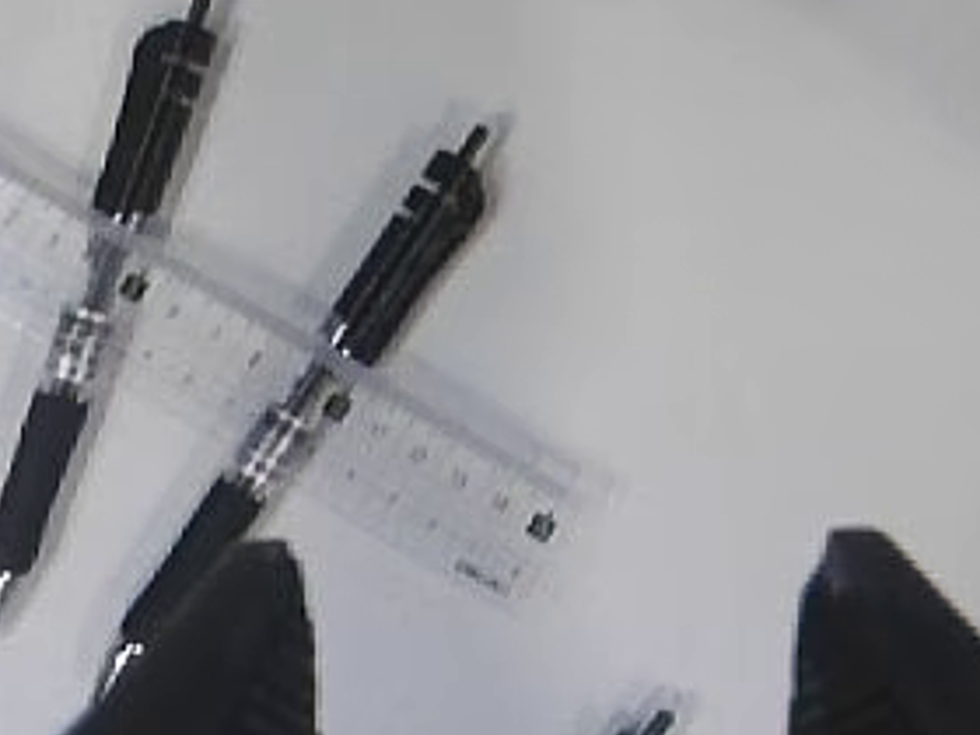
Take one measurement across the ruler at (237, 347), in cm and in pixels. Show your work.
Physical span ~ 3.1 cm
Opposite edges: (193, 423), (267, 296)
Span in pixels = sqrt((267 - 193)**2 + (423 - 296)**2) = 147 px
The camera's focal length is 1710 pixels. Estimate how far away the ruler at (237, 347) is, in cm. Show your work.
Depth = focal length * physical span / span in pixels = 1710 * 3.1 / 147 = 36.1 cm
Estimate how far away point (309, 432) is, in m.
0.362
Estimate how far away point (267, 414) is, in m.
0.363
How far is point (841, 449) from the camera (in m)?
0.370
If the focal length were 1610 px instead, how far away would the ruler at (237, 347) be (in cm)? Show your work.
Depth = focal length * physical span / span in pixels = 1610 * 3.1 / 147 = 34.0 cm
